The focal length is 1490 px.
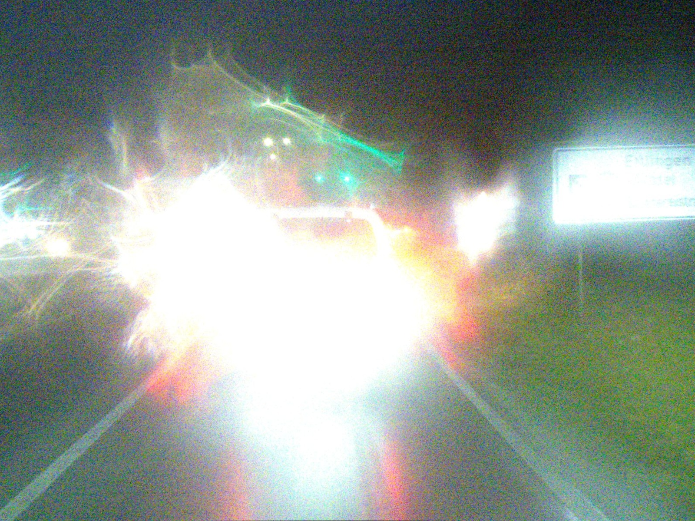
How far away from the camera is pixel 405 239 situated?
13886 mm

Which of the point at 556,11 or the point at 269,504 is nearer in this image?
the point at 269,504

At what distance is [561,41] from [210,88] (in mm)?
5220

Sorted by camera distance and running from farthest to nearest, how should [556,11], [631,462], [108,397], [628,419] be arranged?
[556,11], [108,397], [628,419], [631,462]

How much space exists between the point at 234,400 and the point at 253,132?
2.47 m

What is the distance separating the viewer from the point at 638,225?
19597 mm

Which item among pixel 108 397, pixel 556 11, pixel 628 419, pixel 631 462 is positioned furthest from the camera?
pixel 556 11

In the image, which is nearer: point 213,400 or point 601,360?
point 213,400

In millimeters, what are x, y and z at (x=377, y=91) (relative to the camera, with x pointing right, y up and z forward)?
(277, 1539, 13676)

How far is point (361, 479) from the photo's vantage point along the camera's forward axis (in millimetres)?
13753

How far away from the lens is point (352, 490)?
45.1 feet

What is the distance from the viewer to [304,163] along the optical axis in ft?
45.3

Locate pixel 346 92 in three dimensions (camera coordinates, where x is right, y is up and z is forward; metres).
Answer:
(-0.01, 1.55, 13.74)

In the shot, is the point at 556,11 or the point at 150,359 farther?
the point at 556,11

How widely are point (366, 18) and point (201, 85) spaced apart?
1.63 meters

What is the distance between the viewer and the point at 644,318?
13340mm

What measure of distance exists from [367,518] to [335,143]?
3.45m

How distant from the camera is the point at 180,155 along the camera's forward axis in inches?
542

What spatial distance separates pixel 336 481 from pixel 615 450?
4454 millimetres

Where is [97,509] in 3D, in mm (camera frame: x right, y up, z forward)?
(-1384, -1370, 8208)

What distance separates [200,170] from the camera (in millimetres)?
13795

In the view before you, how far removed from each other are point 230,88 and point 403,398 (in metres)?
3.25

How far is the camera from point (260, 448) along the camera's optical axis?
1376 centimetres
